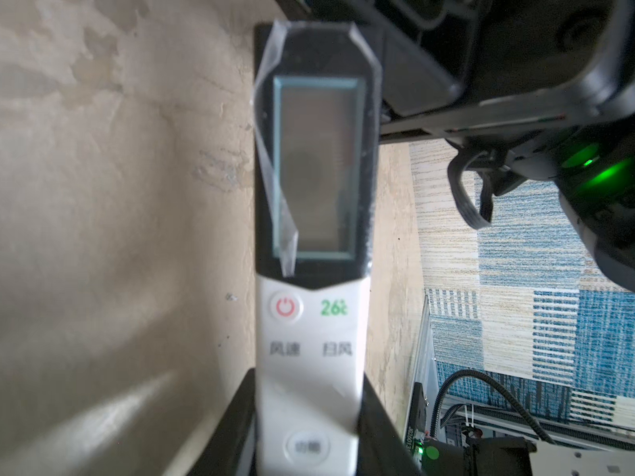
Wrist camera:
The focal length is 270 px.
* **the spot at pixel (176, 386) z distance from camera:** 8.5 centimeters
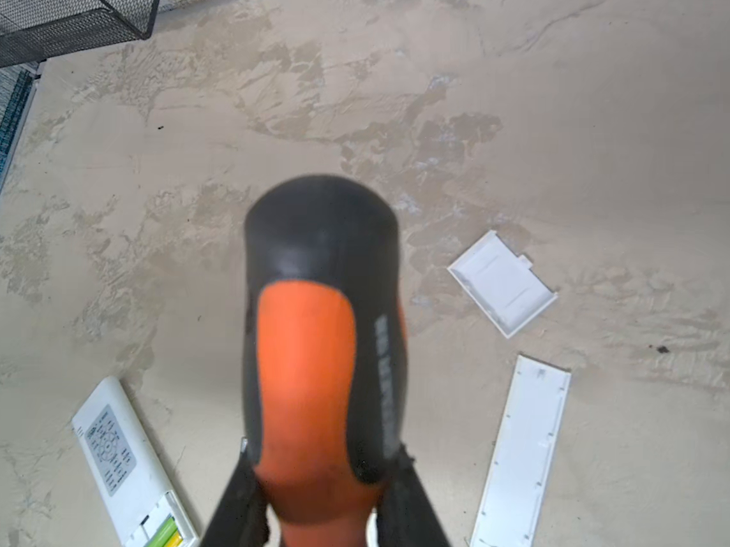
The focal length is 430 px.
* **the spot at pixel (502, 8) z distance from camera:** 34.1 centimeters
